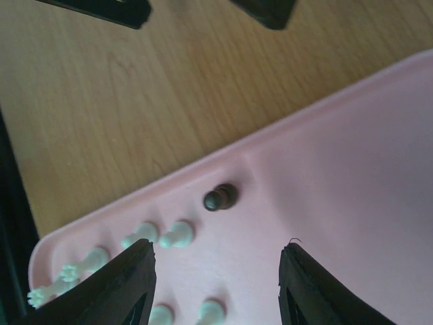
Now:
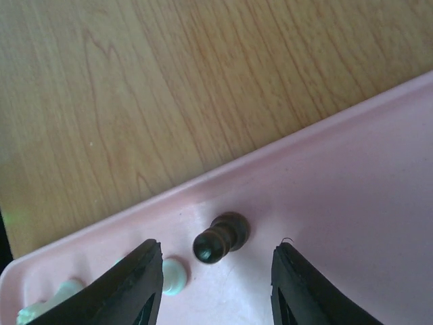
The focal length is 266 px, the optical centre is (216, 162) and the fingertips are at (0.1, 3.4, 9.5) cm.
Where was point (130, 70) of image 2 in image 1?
[147, 84]
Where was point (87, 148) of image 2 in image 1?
[110, 143]
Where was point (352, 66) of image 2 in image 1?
[302, 84]
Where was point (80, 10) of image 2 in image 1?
[105, 37]
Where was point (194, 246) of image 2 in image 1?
[203, 200]
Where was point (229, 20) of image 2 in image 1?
[222, 51]
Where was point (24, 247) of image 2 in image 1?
[50, 226]
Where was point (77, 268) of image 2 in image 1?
[101, 238]
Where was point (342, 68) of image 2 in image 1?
[296, 85]
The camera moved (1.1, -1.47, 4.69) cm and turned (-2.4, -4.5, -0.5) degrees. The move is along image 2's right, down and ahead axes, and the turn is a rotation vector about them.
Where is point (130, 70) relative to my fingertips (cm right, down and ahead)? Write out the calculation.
In image 1: (147, 84)
Lens distortion: small
With the camera's turn undone = (147, 84) rotated by (2.4, 4.5, 0.5) degrees = (169, 73)
Disparity in x = 169 - 130 = 39 px
Pixels from centre = 169 - 216 = -47 px
Depth = (focal length · move right - pixels from centre · move ahead) / disparity = (266 · 1.1 - (-47) · 4.69) / 39 = (292.6 - (-220.43)) / 39 = 513.03 / 39 = 13.2 cm
Right of the camera = (x - centre x) · depth / focal length = (130 - 216) · 13.2 / 266 = -4.3 cm
Down from the camera = (y - centre y) · depth / focal length = (70 - 162) · 13.2 / 266 = -4.6 cm
Offset = (right, down, depth) - fingertips = (-4.3, -4.6, 13.2) - (0.1, 3.4, 9.5) = (-4.4, -8.0, 3.7) cm
Between the fingers? no
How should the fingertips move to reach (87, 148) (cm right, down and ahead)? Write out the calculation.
In image 1: (110, 143)
Lens distortion: small
With the camera's turn undone = (110, 143) rotated by (2.4, 4.5, 0.5) degrees = (133, 132)
Disparity in x = 133 - 87 = 46 px
Pixels from centre = 133 - 216 = -83 px
Depth = (focal length · move right - pixels from centre · move ahead) / disparity = (266 · 1.1 - (-83) · 4.69) / 46 = (292.6 - (-389.27)) / 46 = 681.87 / 46 = 14.8 cm
Right of the camera = (x - centre x) · depth / focal length = (87 - 216) · 14.8 / 266 = -7.2 cm
Down from the camera = (y - centre y) · depth / focal length = (148 - 162) · 14.8 / 266 = -0.8 cm
Offset = (right, down, depth) - fingertips = (-7.2, -0.8, 14.8) - (0.1, 3.4, 9.5) = (-7.3, -4.2, 5.3) cm
Between the fingers? no
